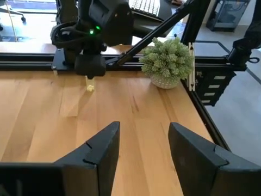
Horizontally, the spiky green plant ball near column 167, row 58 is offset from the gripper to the right.
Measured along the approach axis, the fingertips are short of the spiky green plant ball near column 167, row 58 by 15.6 inches.
